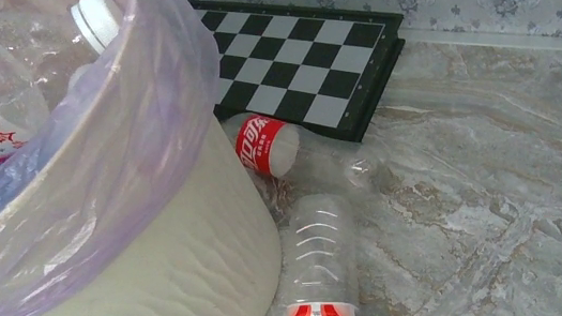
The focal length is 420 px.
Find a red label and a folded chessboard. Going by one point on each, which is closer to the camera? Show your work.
Red label: at (266, 144), depth ~ 44.7 cm
Folded chessboard: at (298, 53), depth ~ 52.8 cm
Compare the depths: 44.7 < 52.8
Answer: red label
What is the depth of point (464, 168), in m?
0.433
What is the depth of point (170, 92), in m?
0.203
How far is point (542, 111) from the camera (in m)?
0.438
